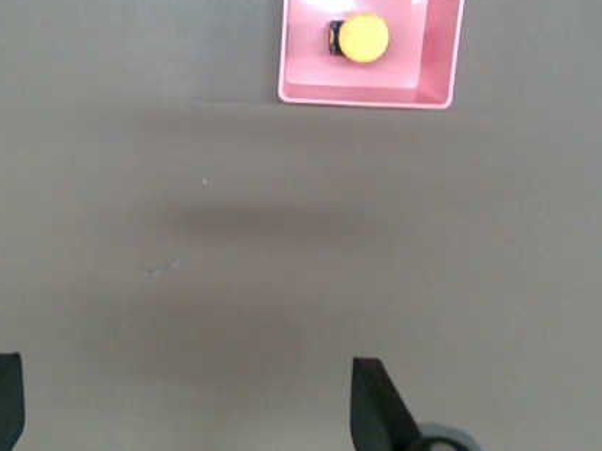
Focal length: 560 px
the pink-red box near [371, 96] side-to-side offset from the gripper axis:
14.2 cm right
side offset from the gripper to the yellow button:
12.1 cm right
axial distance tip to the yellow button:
29.4 cm
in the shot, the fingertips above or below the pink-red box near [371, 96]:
below
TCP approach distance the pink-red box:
35.1 cm
